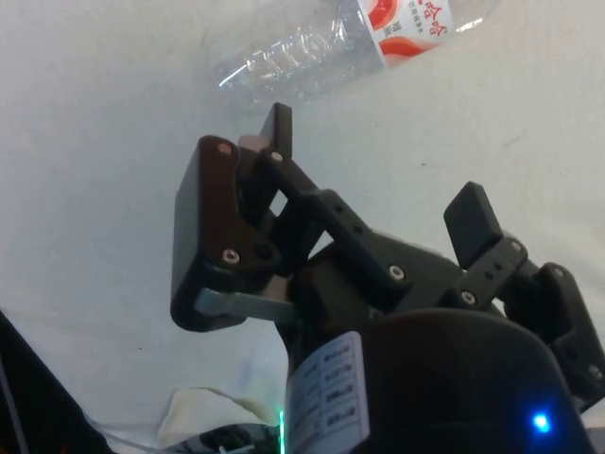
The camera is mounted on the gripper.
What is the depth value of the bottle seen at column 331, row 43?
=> Roughly 42.2 cm from the viewpoint.
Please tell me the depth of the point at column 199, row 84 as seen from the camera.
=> 44.3 cm from the camera.
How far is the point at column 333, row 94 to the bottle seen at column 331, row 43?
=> I get 4.1 cm.
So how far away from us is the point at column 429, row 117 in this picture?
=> Somewhere near 46.5 cm.
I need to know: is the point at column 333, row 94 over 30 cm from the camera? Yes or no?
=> Yes.
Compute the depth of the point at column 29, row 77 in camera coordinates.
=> Close to 43.7 cm.
